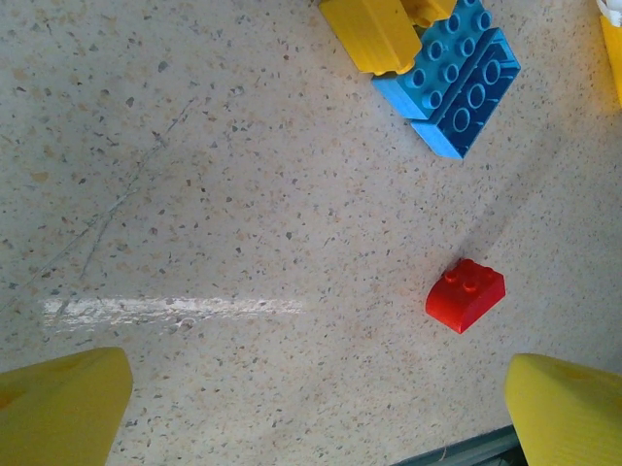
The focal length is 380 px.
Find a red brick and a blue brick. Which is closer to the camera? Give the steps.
Red brick: at (466, 294), depth ≈ 25.5 cm
Blue brick: at (449, 79), depth ≈ 19.4 cm
Depths: 19.4 < 25.5
Closer to the camera: blue brick
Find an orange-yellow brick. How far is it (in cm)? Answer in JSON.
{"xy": [374, 33], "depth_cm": 15.9}
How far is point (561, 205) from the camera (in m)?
0.328
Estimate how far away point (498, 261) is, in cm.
30.5
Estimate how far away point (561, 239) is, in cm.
34.6
